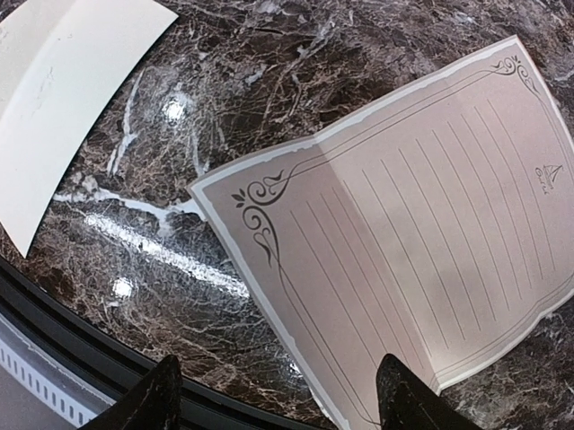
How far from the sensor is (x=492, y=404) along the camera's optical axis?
0.166 metres

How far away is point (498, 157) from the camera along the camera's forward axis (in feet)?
0.520

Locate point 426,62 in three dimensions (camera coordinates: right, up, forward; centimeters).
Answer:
(8.5, 9.3, 15.9)

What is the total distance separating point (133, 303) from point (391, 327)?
0.530 feet

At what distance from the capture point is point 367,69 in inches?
6.38

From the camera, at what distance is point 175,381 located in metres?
0.087

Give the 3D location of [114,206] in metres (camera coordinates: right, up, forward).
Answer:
(-0.111, 0.005, 0.177)

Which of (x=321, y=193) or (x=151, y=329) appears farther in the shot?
(x=151, y=329)

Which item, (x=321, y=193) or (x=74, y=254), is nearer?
(x=321, y=193)

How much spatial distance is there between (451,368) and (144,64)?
0.935 ft

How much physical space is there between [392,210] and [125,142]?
0.168m

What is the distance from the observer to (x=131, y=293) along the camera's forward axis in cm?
17.9

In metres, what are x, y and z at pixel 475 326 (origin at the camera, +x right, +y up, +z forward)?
(0.122, -0.072, 0.165)

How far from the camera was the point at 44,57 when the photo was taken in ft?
0.570

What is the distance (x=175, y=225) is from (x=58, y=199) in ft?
0.328

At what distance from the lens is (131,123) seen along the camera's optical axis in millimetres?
173

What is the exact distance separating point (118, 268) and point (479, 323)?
238mm

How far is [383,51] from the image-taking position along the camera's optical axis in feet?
0.527

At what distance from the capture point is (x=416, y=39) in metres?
0.159

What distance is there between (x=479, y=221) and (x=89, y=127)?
0.848 ft
